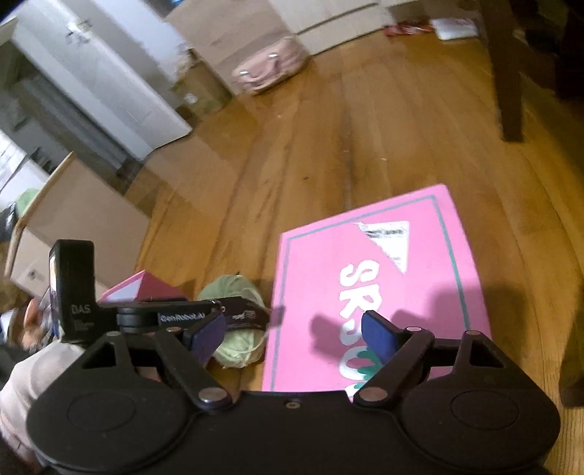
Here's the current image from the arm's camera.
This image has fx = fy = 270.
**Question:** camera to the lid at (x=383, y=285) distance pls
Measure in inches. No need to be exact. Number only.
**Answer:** 9

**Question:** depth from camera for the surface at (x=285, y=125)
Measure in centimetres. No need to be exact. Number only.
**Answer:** 64

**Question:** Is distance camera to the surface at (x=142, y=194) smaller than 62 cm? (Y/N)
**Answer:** N

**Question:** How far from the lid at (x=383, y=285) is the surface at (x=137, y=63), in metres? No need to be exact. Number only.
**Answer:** 1.84

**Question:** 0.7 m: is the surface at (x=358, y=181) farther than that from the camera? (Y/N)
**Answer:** N

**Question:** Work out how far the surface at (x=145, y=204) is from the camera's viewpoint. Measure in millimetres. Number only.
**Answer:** 1006

